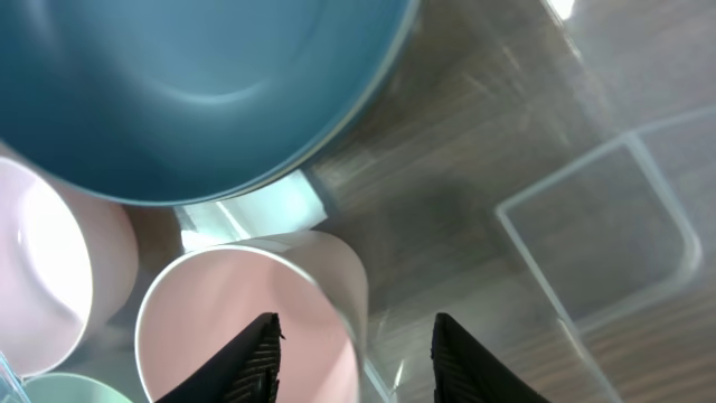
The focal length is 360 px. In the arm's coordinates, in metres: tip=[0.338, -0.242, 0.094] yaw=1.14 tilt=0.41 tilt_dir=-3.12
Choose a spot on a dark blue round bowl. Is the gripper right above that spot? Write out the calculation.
Dark blue round bowl: at (175, 99)
Where the gripper would land: (392, 249)
Gap right in the image: about -0.105 m
Gap up in the image: about 0.076 m
Image right, in the arm's axes = (cos(yaw), sin(yaw)) = (cos(1.14), sin(1.14)) = (0.418, 0.909)
Image up, in the arm's axes = (-sin(yaw), cos(yaw)) = (-0.909, 0.418)
Move = gap right * image right + gap up * image up = -0.105 * (0.418, 0.909) + 0.076 * (-0.909, 0.418) = (-0.113, -0.064) m
Goal = tip + move = (0.338, -0.242) + (-0.113, -0.064) = (0.225, -0.306) m
Distance to move = sqrt((-0.113)^2 + (-0.064)^2) = 0.130 m
Lined up (within 0.02 m)? 0.130 >= 0.02, so no
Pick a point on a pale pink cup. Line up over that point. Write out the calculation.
Pale pink cup: at (68, 244)
Where the gripper would land: (392, 249)
Gap right in the image: about -0.204 m
Gap up in the image: about -0.007 m
Image right, in the arm's axes = (cos(yaw), sin(yaw)) = (cos(1.14), sin(1.14)) = (0.418, 0.909)
Image up, in the arm's axes = (-sin(yaw), cos(yaw)) = (-0.909, 0.418)
Move = gap right * image right + gap up * image up = -0.204 * (0.418, 0.909) + (-0.007) * (-0.909, 0.418) = (-0.079, -0.188) m
Goal = tip + move = (0.338, -0.242) + (-0.079, -0.188) = (0.259, -0.430) m
Distance to move = sqrt((-0.079)^2 + (-0.188)^2) = 0.204 m
Lined up before the move (within 0.02 m)? 0.204 >= 0.02, so no
